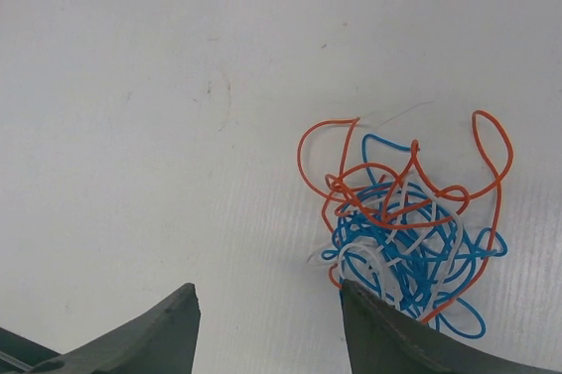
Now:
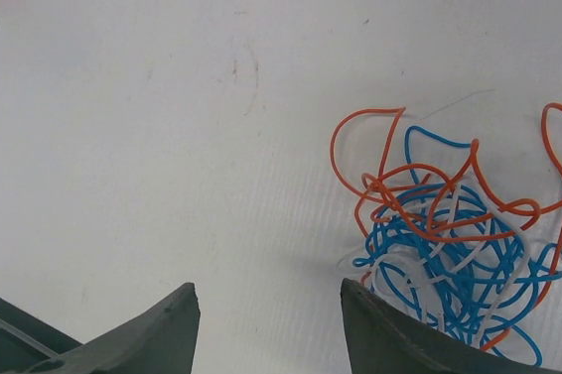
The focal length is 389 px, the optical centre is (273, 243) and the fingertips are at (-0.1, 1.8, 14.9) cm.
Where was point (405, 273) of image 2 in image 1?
[366, 260]
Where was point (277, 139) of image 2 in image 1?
[250, 151]
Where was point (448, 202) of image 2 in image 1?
[398, 196]
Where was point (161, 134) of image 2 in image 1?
[141, 150]
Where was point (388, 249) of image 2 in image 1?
[352, 242]
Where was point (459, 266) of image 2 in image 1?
[410, 248]
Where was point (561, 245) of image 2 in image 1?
[495, 229]
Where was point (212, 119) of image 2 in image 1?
[190, 135]
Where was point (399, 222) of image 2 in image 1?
[360, 216]
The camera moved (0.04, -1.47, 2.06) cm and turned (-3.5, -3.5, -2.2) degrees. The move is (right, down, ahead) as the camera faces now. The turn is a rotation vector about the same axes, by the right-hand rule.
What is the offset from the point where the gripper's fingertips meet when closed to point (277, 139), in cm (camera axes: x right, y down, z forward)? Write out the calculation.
In image 1: (250, 151)
Lens distortion: small
With the camera's turn undone = (250, 151) rotated by (3.5, 3.5, 2.2) degrees = (278, 125)
Disparity in y = 125 - 139 = -14 px
Pixels from centre = 125 - 243 = -118 px
Depth = (focal length * move down - pixels from centre * move ahead) / disparity = (389 * (-1.47) - (-118) * 2.06) / (-14) = (-571.83 - (-243.08)) / (-14) = -328.75 / (-14) = 23.5 cm
Right of the camera = (x - centre x) * depth / focal length = (277 - 273) * 23.5 / 389 = 0.2 cm
Down from the camera = (y - centre y) * depth / focal length = (139 - 243) * 23.5 / 389 = -6.3 cm
From the fingertips = (right, down, depth) - fingertips = (0.2, -6.3, 23.5) - (-0.1, 1.8, 14.9) = (0.3, -8.1, 8.6) cm
Would closing now pinch that exact spot? no
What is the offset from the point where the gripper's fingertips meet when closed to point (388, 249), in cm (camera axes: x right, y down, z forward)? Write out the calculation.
In image 1: (352, 242)
Lens distortion: small
With the camera's turn undone = (352, 242) rotated by (3.5, 3.5, 2.2) degrees = (378, 222)
Disparity in y = 222 - 249 = -27 px
Pixels from centre = 222 - 243 = -21 px
Depth = (focal length * move down - pixels from centre * move ahead) / disparity = (389 * (-1.47) - (-21) * 2.06) / (-27) = (-571.83 - (-43.26)) / (-27) = -528.57 / (-27) = 19.6 cm
Right of the camera = (x - centre x) * depth / focal length = (388 - 273) * 19.6 / 389 = 5.8 cm
Down from the camera = (y - centre y) * depth / focal length = (249 - 243) * 19.6 / 389 = 0.3 cm
From the fingertips = (right, down, depth) - fingertips = (5.8, 0.3, 19.6) - (-0.1, 1.8, 14.9) = (5.9, -1.5, 4.7) cm
Would closing now pinch that exact spot? no
